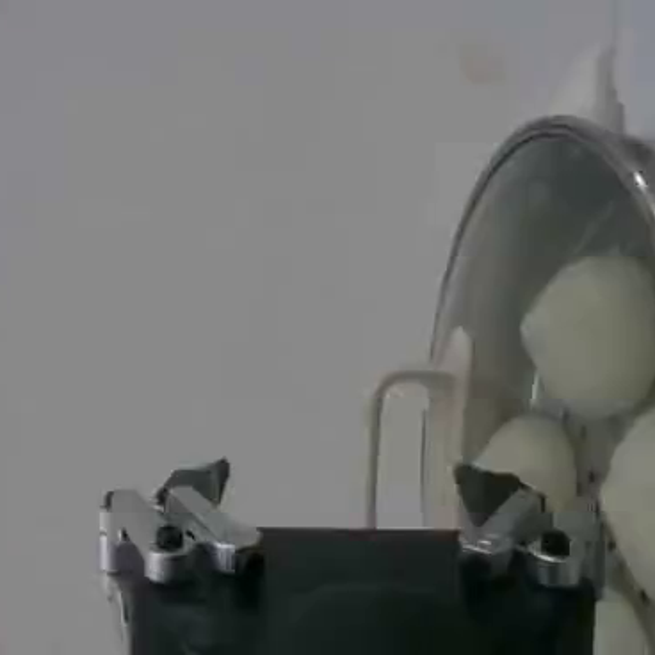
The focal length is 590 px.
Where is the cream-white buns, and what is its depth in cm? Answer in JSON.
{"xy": [597, 335], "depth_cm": 26.8}
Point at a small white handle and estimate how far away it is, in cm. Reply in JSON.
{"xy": [406, 445], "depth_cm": 58.9}
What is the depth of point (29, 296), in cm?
57.5
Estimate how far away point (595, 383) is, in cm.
27.7
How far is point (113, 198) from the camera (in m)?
0.572
